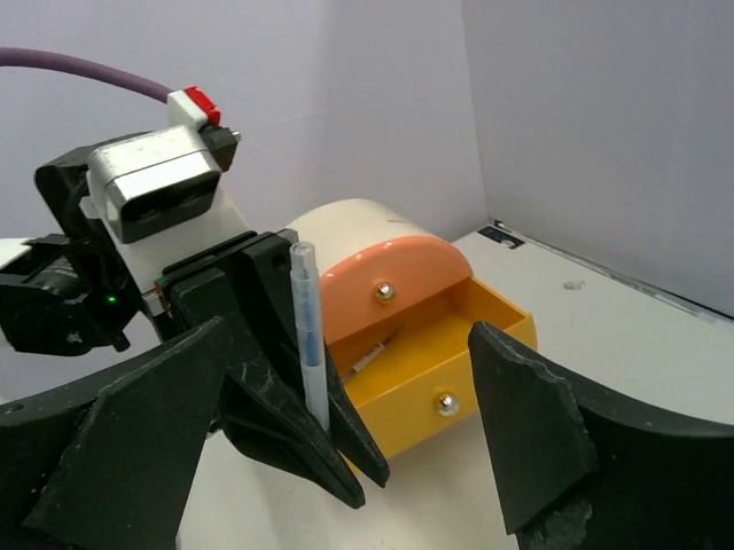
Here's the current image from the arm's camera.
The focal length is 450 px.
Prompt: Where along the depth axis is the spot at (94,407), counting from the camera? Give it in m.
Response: 0.077 m

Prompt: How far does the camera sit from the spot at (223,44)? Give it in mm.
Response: 639 mm

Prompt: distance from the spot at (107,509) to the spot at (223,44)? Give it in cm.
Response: 69.6 cm

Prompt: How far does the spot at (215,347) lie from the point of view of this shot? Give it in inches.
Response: 5.3 in

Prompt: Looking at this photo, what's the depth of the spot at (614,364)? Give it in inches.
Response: 22.2 in

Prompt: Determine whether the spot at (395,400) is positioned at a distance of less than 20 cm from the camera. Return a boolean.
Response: false

